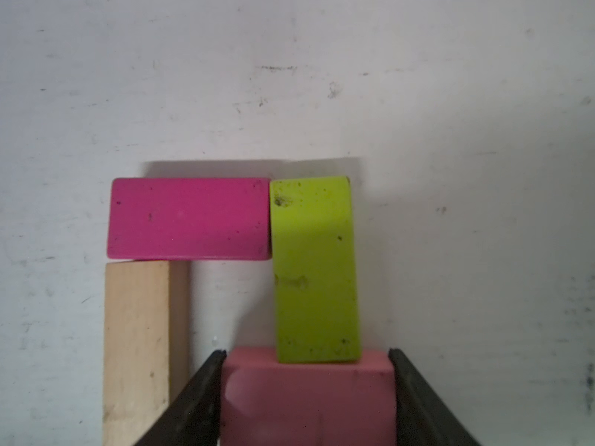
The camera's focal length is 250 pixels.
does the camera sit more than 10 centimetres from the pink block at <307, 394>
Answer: No.
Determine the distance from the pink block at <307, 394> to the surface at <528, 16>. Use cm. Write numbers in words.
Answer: Seventeen centimetres.
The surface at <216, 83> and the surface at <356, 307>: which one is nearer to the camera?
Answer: The surface at <356, 307>.
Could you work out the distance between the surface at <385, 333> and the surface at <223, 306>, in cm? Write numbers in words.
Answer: Seven centimetres.
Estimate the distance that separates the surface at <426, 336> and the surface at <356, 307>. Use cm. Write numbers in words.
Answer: Four centimetres.
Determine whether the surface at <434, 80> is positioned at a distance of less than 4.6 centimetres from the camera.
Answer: No.
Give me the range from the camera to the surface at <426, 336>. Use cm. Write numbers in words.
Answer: Ten centimetres.
